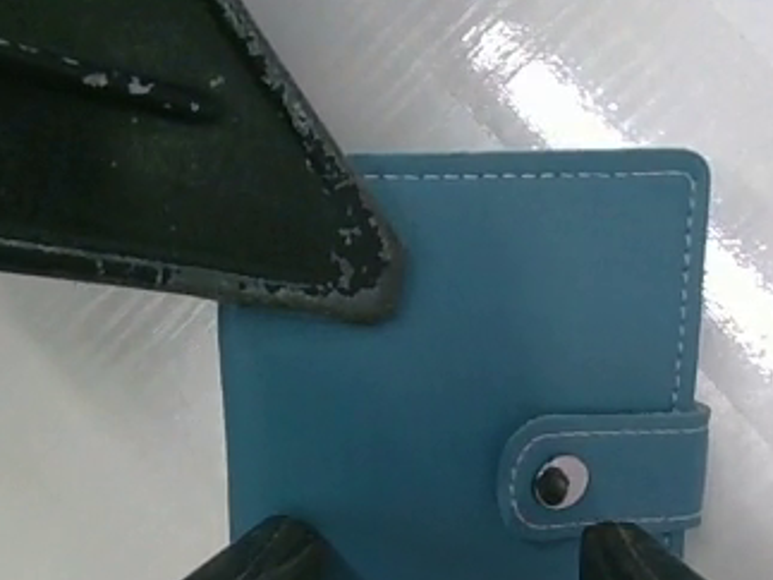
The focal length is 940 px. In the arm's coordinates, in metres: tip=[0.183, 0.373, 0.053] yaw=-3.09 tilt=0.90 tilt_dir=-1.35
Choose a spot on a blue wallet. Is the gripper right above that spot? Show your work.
Blue wallet: at (451, 439)
Spot straight below the gripper: (449, 538)
Gap right in the picture ≈ 0.001 m
Gap up in the picture ≈ 0.016 m
Picture right, in the arm's axes = (cos(yaw), sin(yaw)) = (cos(-3.09), sin(-3.09)) = (-0.999, -0.052)
Picture up, in the arm's axes = (-sin(yaw), cos(yaw)) = (0.052, -0.999)
Move = gap right × picture right + gap up × picture up = 0.001 × (-0.999, -0.052) + 0.016 × (0.052, -0.999) = (0.000, -0.016) m
Target = tip + move = (0.183, 0.373) + (0.000, -0.016) = (0.183, 0.357) m
Distance to move = √(0.000² + (-0.016)²) = 0.016 m
Lined up (within 0.02 m)? 0.016 < 0.02, so yes
